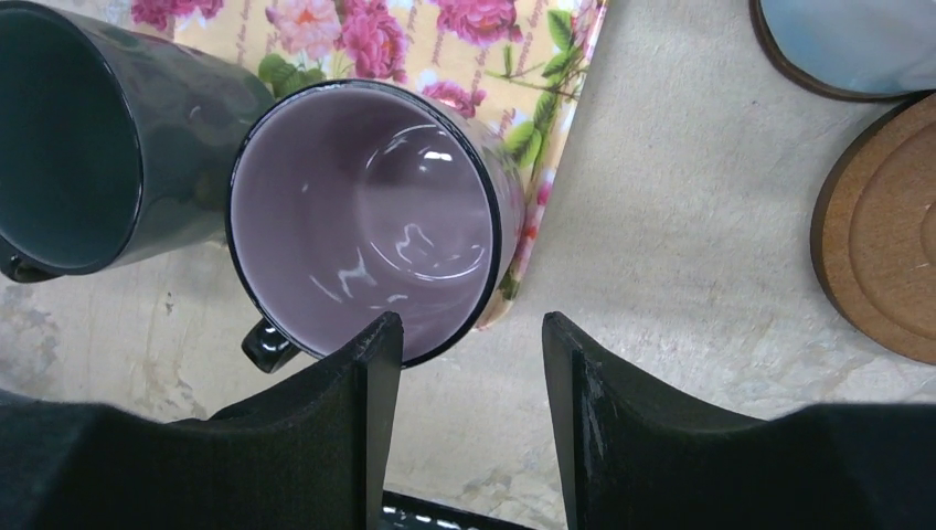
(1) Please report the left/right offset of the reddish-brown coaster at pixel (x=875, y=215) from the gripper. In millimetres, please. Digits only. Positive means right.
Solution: 152
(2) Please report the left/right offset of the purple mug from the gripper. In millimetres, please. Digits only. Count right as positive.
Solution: -43
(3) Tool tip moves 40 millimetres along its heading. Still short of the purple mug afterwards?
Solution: Yes
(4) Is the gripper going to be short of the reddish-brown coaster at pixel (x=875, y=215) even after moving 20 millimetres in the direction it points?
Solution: Yes
